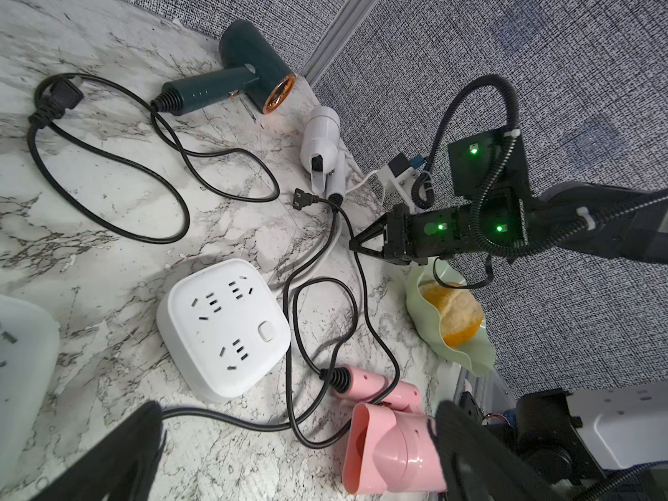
Q1. Working leftmost-first in the camera view, which should be grasped before the other, the pink blow dryer or the black plug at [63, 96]?
A1. The black plug

Q2. If a horizontal line sweeps down the photo from its top edge, which would it touch first, the black plug or the pink blow dryer?
A2. The black plug

Q3. Would a block dropped immediately to the image-right of the pink blow dryer crowd the space between the pink blow dryer and the white socket block at [222, 322]?
A3. No

Q4. If I want to set a napkin beside the black plug on the side facing the white socket block at [222, 322], which side of the black plug is that in the image, left or right?
A4. Right

